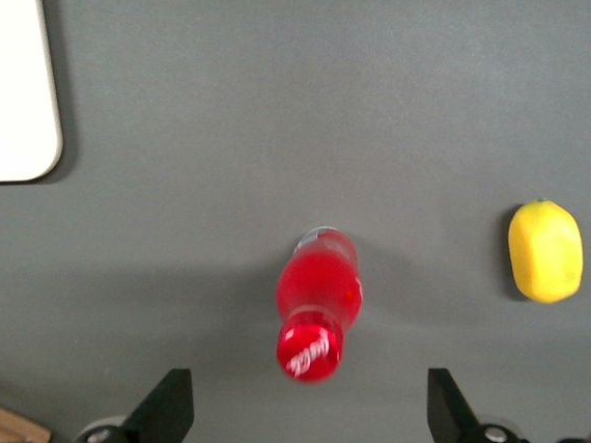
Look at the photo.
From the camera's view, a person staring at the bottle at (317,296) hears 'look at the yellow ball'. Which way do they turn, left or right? right
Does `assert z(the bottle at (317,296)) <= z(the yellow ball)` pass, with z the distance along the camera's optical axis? yes
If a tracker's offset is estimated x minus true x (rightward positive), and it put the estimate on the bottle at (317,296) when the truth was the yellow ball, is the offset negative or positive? negative
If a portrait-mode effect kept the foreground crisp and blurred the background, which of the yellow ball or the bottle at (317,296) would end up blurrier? the yellow ball
